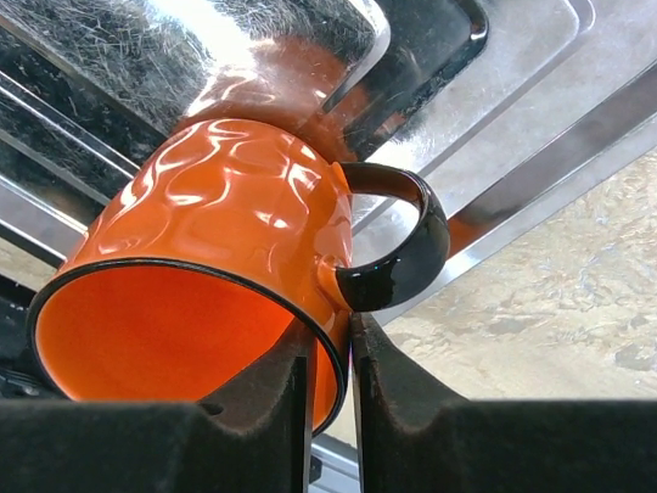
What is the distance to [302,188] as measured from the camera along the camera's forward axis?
0.479 ft

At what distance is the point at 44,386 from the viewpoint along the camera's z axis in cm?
28.6

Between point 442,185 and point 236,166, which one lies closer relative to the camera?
point 236,166

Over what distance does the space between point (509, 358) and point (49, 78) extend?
24.1 centimetres

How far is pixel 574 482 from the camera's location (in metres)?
0.030

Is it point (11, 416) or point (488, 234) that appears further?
point (488, 234)

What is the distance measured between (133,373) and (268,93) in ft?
0.348

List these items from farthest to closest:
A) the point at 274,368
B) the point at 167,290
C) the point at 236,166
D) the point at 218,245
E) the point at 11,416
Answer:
the point at 167,290 > the point at 236,166 > the point at 218,245 > the point at 274,368 > the point at 11,416

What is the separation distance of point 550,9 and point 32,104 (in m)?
0.183

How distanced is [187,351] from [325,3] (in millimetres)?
125

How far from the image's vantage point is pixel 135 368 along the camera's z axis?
15.9cm

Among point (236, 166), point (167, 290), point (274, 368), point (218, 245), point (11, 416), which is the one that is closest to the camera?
point (11, 416)

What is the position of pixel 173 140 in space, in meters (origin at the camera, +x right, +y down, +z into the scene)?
(-0.052, -0.035, 0.162)

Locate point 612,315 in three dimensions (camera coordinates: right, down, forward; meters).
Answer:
(0.135, 0.033, 0.222)

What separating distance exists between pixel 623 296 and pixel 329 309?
0.529 ft

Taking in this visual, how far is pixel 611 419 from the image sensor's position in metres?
0.033

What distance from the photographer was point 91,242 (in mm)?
122

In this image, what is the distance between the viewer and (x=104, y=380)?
5.91 inches

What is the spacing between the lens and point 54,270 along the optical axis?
0.774 feet

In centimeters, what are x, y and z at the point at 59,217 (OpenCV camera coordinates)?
(-12.0, -1.3, 21.3)

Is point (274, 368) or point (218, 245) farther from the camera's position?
point (218, 245)

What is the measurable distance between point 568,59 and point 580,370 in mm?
168

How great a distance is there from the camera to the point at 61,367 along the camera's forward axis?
0.138 meters
